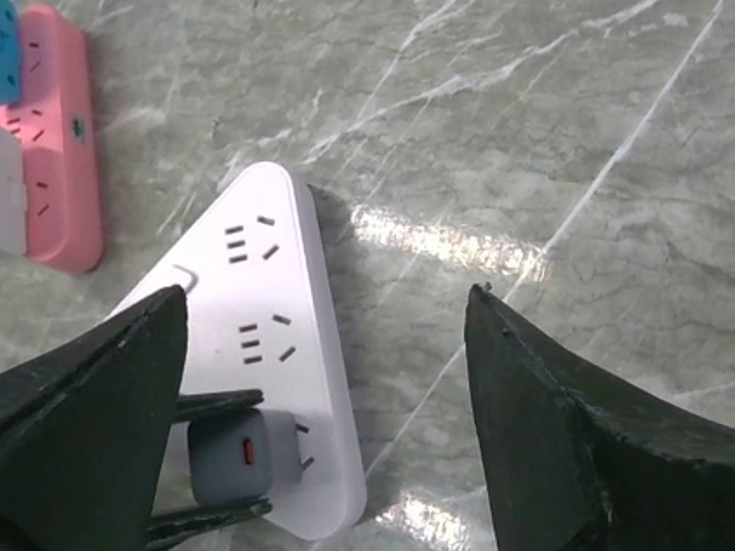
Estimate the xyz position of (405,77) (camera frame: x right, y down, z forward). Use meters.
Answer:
(0.017, -0.089, 0.302)

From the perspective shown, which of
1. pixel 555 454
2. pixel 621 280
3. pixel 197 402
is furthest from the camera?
pixel 621 280

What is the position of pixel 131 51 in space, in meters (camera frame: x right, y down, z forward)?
(-0.132, -0.125, 0.369)

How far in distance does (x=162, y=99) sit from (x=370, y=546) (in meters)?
0.241

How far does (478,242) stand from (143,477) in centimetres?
18.5

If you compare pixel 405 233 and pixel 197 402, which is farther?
pixel 405 233

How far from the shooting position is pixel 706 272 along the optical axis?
9.66 inches

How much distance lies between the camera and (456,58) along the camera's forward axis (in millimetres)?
293

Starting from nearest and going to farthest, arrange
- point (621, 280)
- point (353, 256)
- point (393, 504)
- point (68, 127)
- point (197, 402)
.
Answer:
point (197, 402) < point (621, 280) < point (393, 504) < point (353, 256) < point (68, 127)

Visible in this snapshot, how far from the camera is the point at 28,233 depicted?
32.9 cm

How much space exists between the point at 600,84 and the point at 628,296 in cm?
8.4

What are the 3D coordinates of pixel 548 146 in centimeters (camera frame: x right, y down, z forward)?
(7.2, -5.2, 27.3)

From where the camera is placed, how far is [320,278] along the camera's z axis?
0.279 m

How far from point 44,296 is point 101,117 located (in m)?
0.103

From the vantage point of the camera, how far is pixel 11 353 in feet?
1.213

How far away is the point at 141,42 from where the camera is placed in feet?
1.204

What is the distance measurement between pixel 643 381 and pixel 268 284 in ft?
0.474

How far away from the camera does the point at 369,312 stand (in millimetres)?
292

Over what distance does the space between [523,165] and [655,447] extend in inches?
8.63

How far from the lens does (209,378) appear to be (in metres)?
0.276

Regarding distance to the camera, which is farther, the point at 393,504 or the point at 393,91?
the point at 393,91

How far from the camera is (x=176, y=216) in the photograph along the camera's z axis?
0.340 m

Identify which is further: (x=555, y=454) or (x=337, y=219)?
(x=337, y=219)
